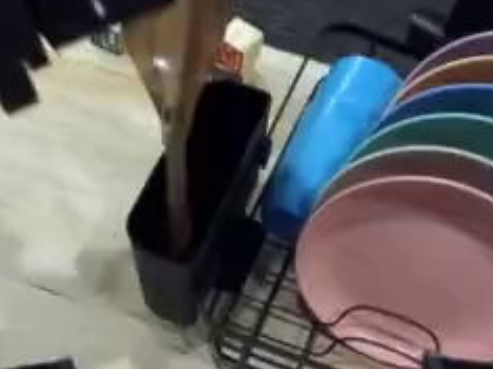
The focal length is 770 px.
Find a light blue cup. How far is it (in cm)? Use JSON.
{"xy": [361, 84], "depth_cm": 60.4}
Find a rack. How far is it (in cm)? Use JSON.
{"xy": [273, 344], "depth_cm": 59.6}
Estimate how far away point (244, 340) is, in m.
0.59
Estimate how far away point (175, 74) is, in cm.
48.5
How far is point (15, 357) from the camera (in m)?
0.57
